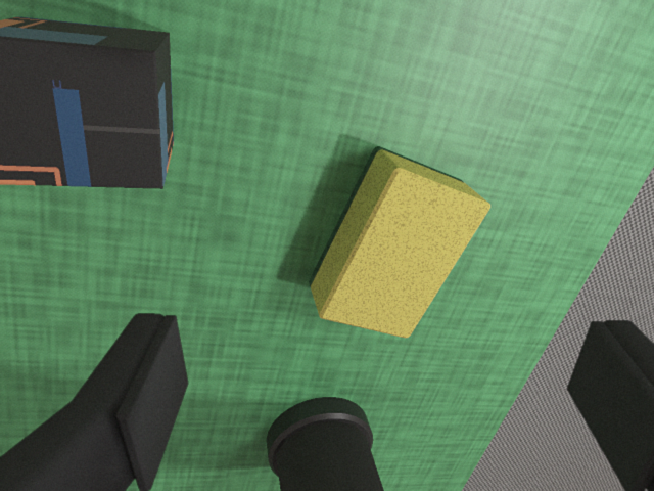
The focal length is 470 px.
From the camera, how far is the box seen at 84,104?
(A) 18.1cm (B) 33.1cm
A
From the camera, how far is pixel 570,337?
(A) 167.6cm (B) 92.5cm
A
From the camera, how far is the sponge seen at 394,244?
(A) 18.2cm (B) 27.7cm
B
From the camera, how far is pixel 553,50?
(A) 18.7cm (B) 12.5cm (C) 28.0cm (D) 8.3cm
C
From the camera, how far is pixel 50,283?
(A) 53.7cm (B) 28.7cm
B
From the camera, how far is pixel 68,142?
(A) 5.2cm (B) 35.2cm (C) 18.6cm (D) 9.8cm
C
